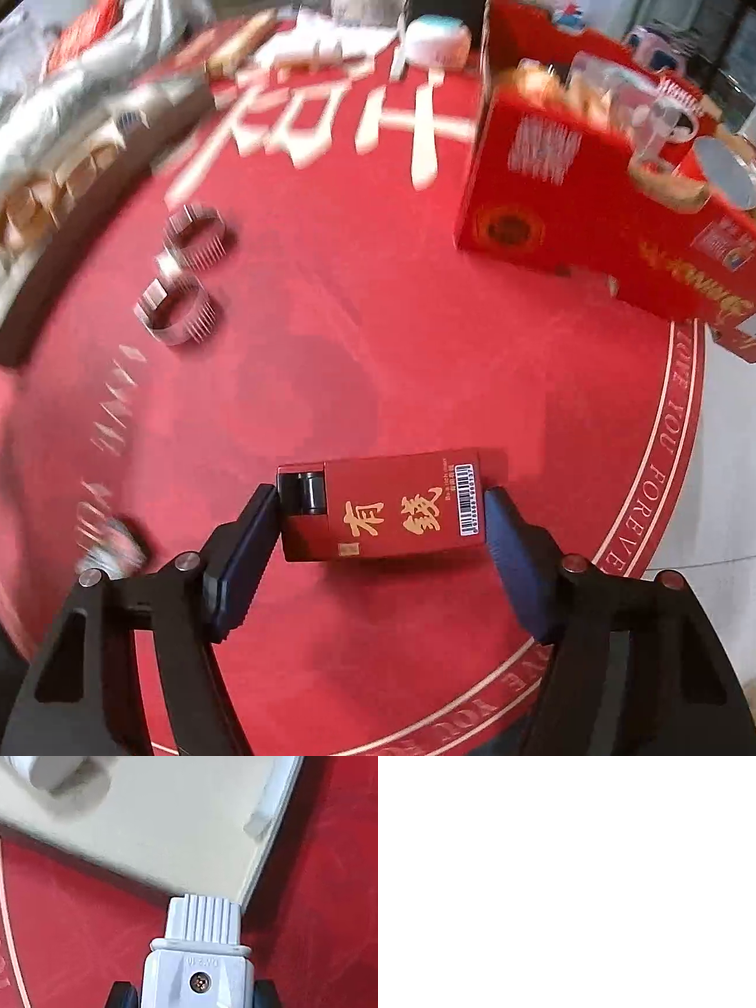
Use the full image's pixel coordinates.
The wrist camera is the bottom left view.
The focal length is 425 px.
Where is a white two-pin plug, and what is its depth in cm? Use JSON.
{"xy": [195, 962], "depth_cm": 10.7}
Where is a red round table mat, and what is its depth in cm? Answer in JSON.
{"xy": [340, 955], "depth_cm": 20.3}
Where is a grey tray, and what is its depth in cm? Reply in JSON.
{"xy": [133, 831], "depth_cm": 21.0}
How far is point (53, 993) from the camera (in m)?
0.184
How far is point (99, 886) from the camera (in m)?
0.203
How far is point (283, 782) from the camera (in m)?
0.199
